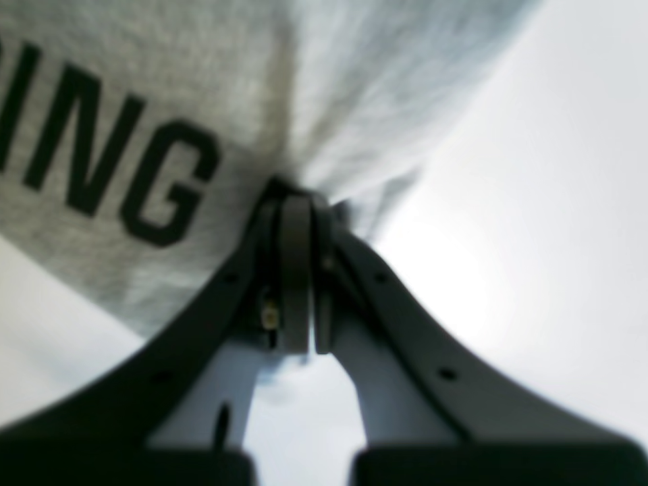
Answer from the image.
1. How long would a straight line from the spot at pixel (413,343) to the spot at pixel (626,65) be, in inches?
Around 5 inches.
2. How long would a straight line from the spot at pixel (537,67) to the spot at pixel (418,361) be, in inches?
Around 5 inches.
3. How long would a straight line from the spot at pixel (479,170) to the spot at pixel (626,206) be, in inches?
Around 2 inches.
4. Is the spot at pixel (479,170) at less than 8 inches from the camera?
Yes.
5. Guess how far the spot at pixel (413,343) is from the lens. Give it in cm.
Its depth is about 7 centimetres.
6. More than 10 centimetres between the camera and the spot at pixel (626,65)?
Yes.
